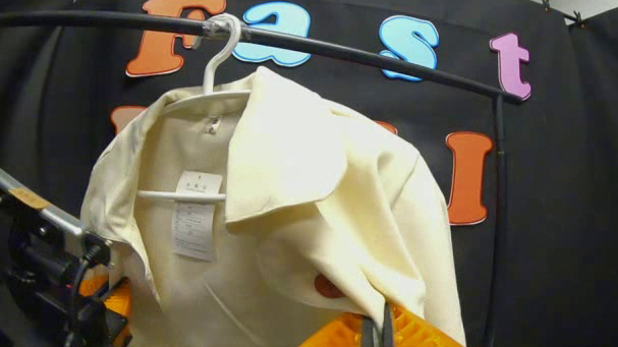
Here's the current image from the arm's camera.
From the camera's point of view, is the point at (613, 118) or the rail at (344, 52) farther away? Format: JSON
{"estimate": "point at (613, 118)"}
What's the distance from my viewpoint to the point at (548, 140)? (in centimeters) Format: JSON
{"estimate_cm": 96.9}
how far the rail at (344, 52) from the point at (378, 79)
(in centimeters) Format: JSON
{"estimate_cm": 61.8}
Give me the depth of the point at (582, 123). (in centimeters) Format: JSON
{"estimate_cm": 98.9}
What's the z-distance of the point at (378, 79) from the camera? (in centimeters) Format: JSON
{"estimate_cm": 95.1}
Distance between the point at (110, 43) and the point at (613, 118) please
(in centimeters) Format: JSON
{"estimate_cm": 187.6}
